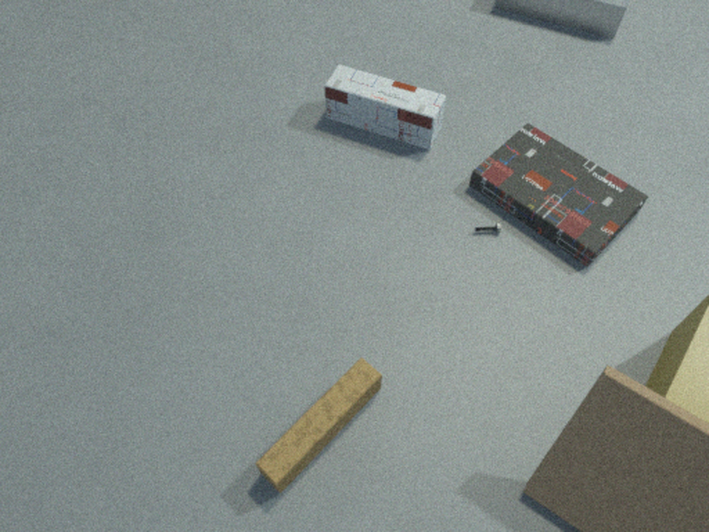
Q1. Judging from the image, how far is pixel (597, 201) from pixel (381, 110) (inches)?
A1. 7 inches

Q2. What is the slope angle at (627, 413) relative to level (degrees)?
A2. 54 deg

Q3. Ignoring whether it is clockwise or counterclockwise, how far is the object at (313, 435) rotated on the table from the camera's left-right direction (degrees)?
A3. 47 deg

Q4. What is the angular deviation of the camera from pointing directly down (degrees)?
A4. 32 deg

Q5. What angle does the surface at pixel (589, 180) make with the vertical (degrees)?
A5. 90 deg

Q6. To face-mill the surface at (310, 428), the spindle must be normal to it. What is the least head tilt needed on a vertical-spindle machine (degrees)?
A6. 0 deg

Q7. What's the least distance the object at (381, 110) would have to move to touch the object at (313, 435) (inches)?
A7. 7 inches

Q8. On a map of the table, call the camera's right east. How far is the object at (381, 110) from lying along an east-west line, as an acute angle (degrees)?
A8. 24 deg

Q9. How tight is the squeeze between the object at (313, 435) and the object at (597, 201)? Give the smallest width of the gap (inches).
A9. 6 inches

